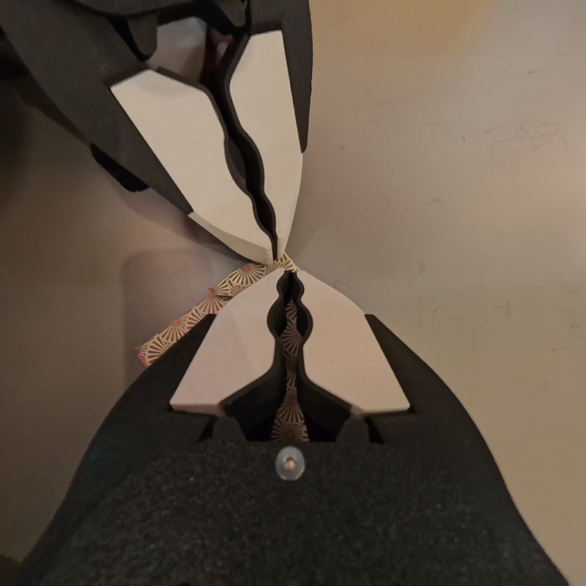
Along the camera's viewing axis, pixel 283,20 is 86mm out.
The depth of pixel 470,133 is 171mm.
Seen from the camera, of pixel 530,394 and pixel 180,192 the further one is pixel 530,394.
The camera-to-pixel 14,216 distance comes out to 147mm.
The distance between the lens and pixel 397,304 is 148mm.
